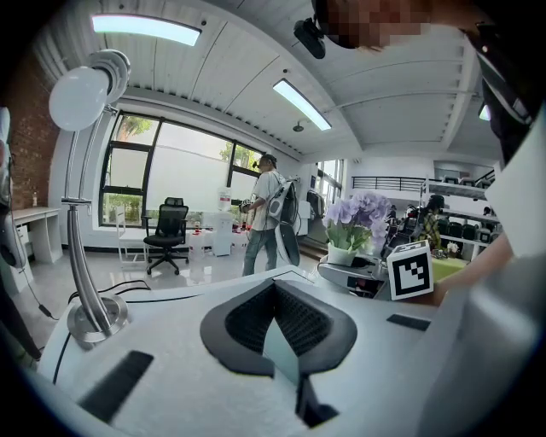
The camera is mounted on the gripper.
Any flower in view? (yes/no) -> Yes
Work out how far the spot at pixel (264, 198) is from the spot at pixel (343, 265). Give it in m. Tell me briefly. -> Somewhere around 1.17 meters.
